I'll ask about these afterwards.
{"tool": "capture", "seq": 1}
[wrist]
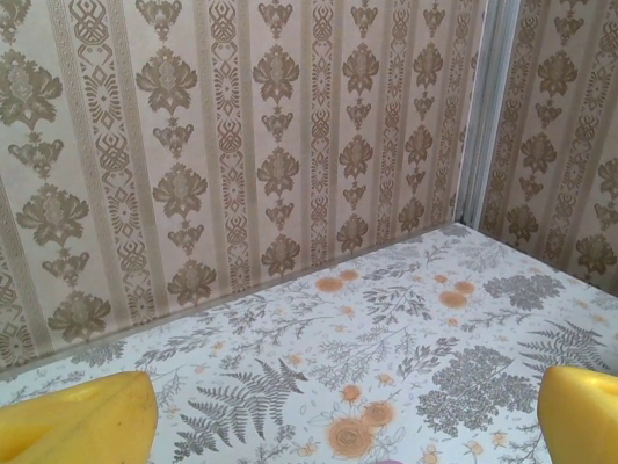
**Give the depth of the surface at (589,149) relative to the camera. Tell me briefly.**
About 69.0 centimetres.

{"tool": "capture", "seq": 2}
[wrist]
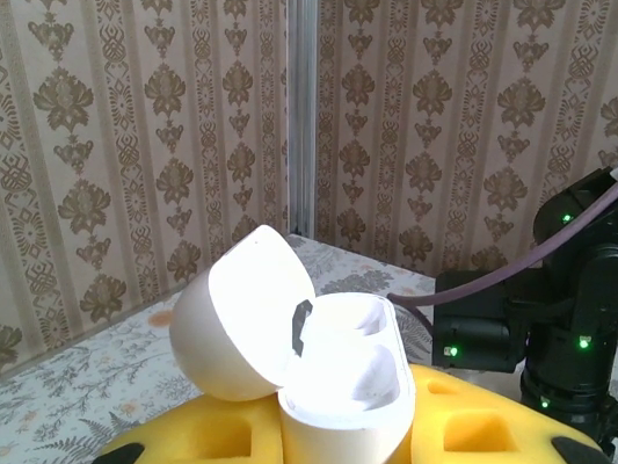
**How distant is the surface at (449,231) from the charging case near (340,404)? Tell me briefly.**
About 75.1 centimetres.

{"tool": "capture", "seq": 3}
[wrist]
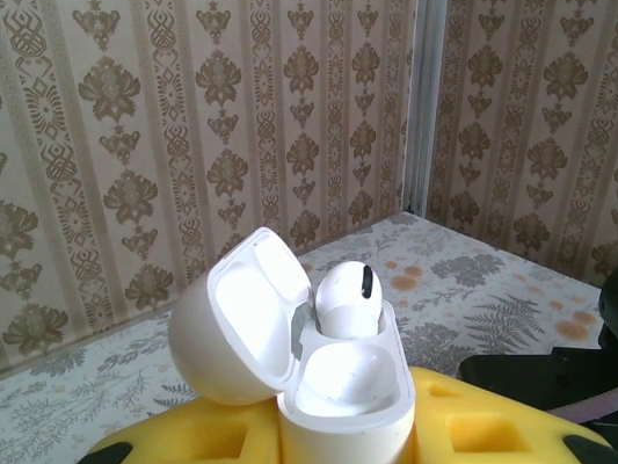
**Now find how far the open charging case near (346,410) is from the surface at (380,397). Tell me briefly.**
Just about 0.6 centimetres.

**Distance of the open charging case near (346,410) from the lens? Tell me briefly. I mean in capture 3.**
That's 6.6 centimetres.

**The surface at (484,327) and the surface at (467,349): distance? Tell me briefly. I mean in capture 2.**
Estimated: 2.0 centimetres.

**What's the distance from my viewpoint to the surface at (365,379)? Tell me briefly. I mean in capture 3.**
Approximately 7.2 centimetres.

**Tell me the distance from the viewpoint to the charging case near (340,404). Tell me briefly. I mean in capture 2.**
I'd say 6.9 centimetres.

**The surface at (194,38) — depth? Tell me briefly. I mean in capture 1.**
Somewhere near 52.2 centimetres.

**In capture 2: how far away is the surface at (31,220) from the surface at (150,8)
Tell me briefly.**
roughly 30.9 centimetres

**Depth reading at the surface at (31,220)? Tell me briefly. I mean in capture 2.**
It's roughly 55.6 centimetres from the lens.

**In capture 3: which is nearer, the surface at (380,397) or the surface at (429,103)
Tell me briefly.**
the surface at (380,397)

